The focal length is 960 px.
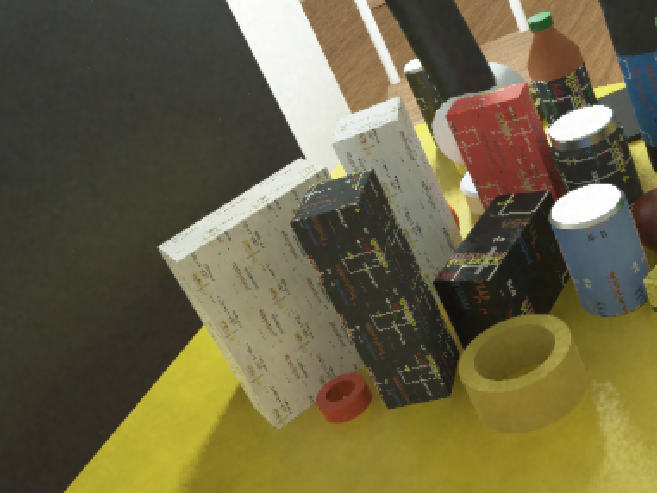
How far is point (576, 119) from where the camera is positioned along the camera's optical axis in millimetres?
1011

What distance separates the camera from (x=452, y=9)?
1096 millimetres

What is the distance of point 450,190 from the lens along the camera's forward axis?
50.83 inches

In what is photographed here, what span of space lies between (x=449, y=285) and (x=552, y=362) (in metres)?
0.14

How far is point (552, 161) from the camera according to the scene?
1058 mm

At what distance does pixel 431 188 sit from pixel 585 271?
0.20m

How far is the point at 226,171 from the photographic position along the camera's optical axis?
60.84 inches

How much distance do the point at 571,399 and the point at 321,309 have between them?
28.0 centimetres

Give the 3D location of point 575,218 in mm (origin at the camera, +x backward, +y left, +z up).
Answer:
(-865, -226, 26)

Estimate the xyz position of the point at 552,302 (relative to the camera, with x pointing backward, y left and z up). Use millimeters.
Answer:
(-958, -227, -57)

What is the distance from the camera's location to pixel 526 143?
1025 millimetres

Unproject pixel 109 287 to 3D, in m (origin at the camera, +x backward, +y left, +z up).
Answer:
(-1.330, 0.295, -0.055)

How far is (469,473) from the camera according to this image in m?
0.81

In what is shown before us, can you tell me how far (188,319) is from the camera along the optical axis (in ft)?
4.73

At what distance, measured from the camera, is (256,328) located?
95.2 centimetres
